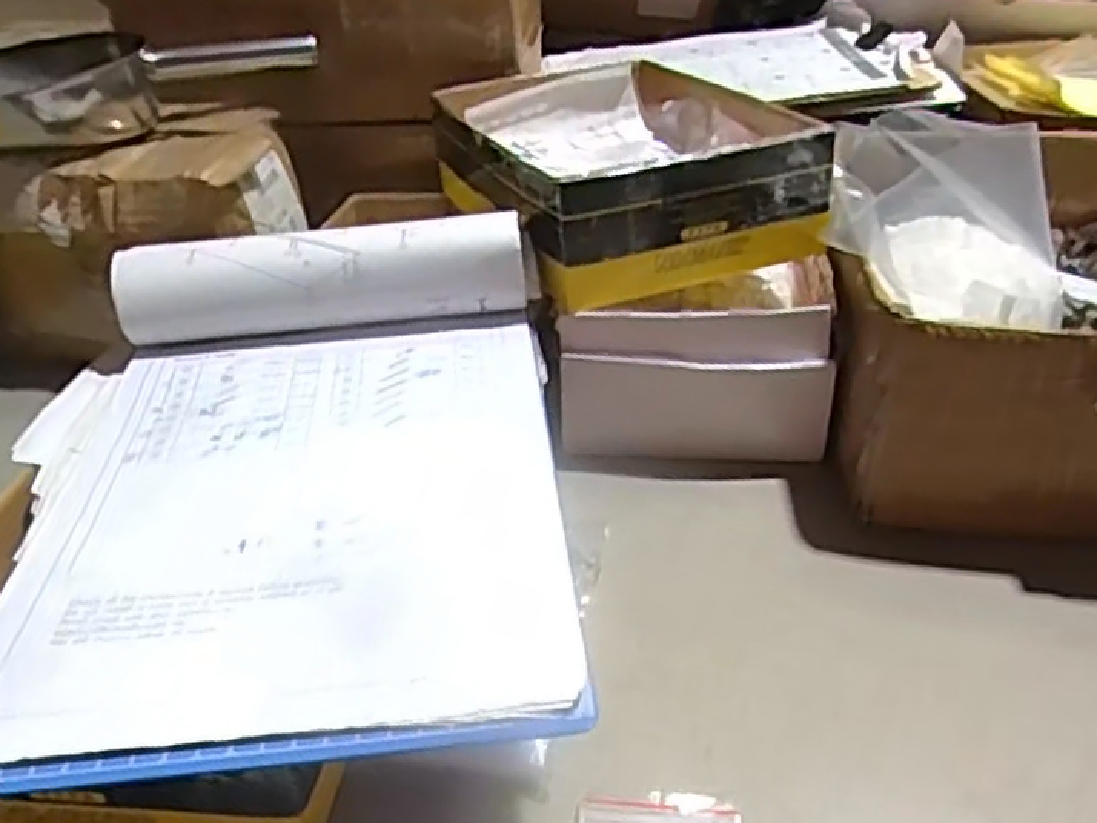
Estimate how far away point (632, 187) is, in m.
0.598
